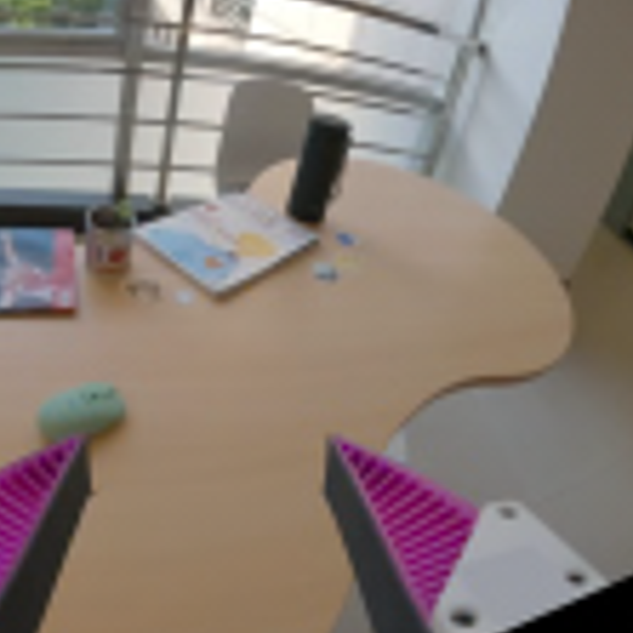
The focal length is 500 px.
1. I want to know how far the dark speaker near (316, 173) is from the camera. In centimeters, please. Round it. Answer in JSON.
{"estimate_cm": 92}
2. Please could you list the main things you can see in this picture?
I can see a wooden table, a dark cylinder, two books or magazines with colourful covers, a cup-like container, a green rounded object, a pale chair, a metal railing and gripper fingers.
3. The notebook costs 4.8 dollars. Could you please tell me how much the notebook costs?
4.8 dollars.
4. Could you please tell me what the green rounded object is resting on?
The green rounded object is resting on the wooden table.
5. depth of the wooden worktop near (196, 481)
In centimeters, please. Round it. Answer in JSON.
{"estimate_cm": 50}
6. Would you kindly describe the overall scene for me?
A light wooden table with a curved edge stands beside a metal railing, with several small items spread over its top. A pale chair is behind the table, and the floor is tiled. Two gripper fingers with magenta ribbed inner faces reach in from the bottom of the view.
